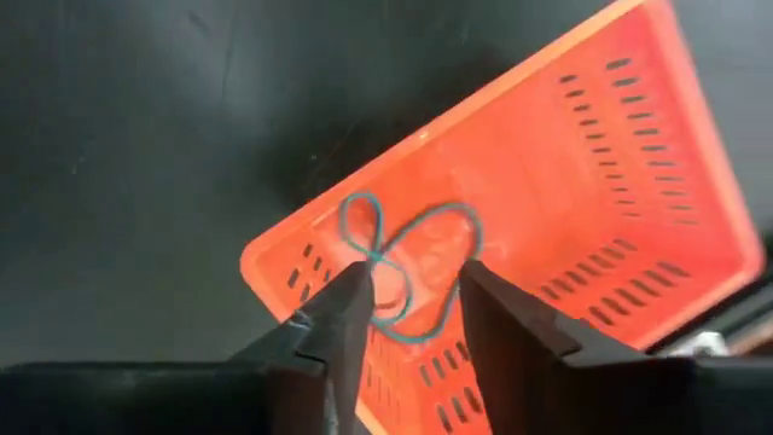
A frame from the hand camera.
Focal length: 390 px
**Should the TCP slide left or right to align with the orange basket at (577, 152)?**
right

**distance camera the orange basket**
18.3 cm

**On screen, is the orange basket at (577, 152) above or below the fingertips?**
above

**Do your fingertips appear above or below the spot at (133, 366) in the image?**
above

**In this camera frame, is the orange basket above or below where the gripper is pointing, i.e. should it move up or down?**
up

